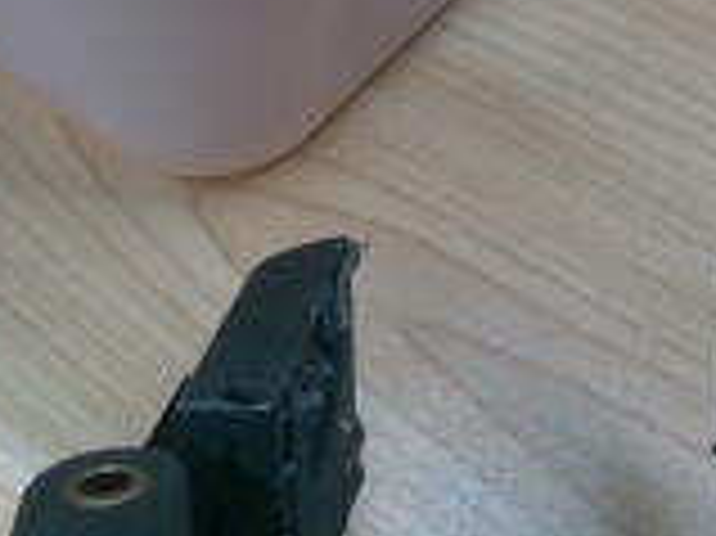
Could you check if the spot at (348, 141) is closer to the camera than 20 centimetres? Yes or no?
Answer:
Yes
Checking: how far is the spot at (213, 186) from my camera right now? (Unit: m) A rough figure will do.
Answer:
0.15 metres
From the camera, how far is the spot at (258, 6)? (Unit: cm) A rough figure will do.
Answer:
12 centimetres
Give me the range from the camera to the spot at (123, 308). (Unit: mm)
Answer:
141 millimetres
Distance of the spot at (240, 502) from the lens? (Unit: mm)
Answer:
73 millimetres
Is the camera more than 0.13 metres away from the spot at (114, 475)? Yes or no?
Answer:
No
